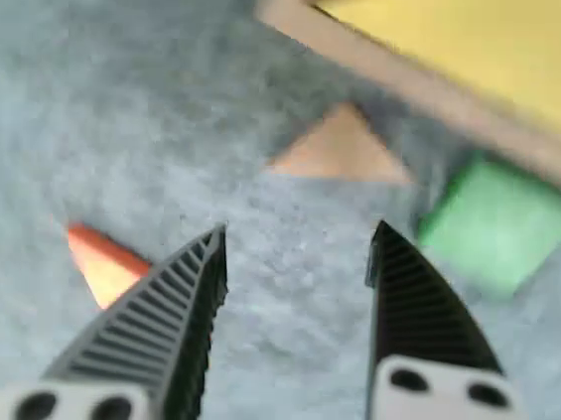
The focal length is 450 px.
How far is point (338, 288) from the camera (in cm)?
16.9
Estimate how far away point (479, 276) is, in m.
0.149
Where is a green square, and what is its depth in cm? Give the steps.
Position in the image: (493, 222)
Opposite edges: (446, 192), (546, 256)
Size in pixels = √((546 − 446)² + (256 − 192)²) = 119 px
Physical size ≈ 3.7 cm
Depth = focal length × physical size / size in pixels = 450 × 3.7 / 119 = 14.0 cm
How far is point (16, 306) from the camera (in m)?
0.204
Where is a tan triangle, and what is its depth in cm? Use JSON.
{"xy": [340, 147], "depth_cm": 14.6}
